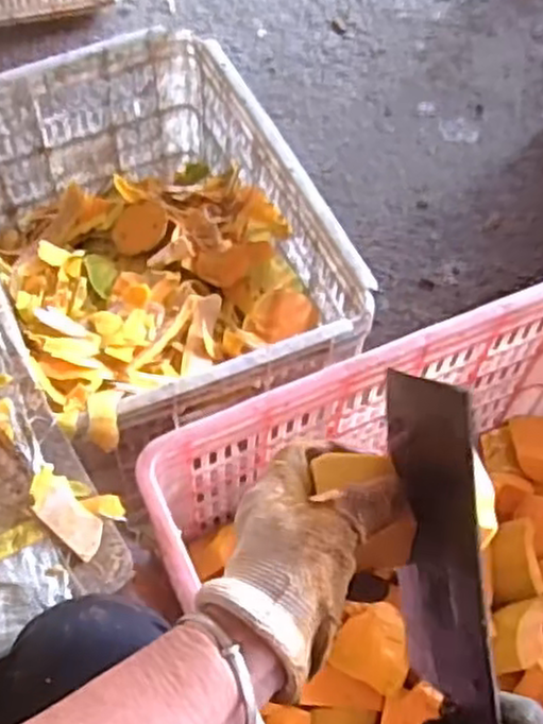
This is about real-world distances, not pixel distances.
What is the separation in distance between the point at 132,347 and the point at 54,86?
16.00 inches

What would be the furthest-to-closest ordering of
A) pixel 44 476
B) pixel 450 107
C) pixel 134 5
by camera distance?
1. pixel 134 5
2. pixel 450 107
3. pixel 44 476

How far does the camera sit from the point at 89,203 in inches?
37.81

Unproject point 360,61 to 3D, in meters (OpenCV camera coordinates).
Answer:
(0.141, -0.507, 1.449)

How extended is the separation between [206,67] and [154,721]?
873 mm

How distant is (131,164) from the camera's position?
114.2 cm

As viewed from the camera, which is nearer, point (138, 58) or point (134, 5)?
point (138, 58)

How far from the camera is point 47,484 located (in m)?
0.619

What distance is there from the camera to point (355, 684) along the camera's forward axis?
0.784m

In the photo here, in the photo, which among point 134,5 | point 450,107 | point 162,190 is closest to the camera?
point 162,190

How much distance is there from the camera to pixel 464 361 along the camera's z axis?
82.0 centimetres

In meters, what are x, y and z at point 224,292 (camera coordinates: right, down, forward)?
(-0.057, -0.074, 0.884)

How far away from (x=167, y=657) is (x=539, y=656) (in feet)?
1.854

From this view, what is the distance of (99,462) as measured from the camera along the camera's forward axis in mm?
780

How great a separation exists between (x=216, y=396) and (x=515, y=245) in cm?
63.6

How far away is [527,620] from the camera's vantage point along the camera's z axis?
2.617ft

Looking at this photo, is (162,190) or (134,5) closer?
(162,190)

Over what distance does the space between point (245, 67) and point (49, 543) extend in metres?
1.062

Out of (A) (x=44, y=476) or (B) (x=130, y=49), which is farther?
(B) (x=130, y=49)

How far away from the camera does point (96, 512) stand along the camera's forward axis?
62.2 centimetres

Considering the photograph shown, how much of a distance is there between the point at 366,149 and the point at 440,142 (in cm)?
11.7

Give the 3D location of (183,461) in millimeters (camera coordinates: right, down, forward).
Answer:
(-83, 93, 699)

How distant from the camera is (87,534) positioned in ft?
2.015
